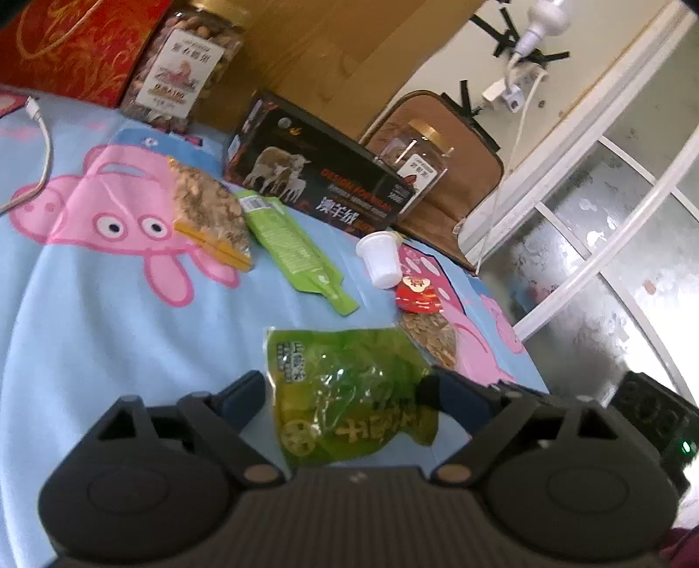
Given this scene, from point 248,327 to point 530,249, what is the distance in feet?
2.429

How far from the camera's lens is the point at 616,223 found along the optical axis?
0.546 meters

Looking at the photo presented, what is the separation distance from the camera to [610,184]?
563 millimetres

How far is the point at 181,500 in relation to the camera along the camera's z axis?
0.152ft

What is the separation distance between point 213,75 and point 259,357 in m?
0.288

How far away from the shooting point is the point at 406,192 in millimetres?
348

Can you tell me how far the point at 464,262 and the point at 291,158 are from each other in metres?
0.474

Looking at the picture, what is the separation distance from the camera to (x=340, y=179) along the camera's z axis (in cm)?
30.7

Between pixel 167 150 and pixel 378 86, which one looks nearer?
pixel 167 150

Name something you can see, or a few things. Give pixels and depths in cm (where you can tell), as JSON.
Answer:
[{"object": "green-yellow snack bag", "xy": [350, 389]}, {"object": "nut jar", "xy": [184, 74], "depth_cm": 22.7}, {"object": "white cable", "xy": [49, 149]}, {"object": "red-topped seed bag", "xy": [426, 319], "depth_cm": 30.7}, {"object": "white cup", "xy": [380, 258], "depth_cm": 29.9}, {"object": "red gift bag", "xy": [74, 44]}]

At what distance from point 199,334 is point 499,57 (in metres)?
0.668

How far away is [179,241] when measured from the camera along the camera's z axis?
0.174m

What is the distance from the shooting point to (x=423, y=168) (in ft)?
1.555

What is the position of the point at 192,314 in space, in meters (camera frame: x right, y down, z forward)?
(-0.083, 0.007, 0.148)

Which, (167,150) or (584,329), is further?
(584,329)

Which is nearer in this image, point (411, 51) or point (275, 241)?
point (275, 241)

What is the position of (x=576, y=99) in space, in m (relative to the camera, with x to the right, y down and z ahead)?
(0.565, -0.519, 0.573)

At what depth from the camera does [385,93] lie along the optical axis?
0.462 m
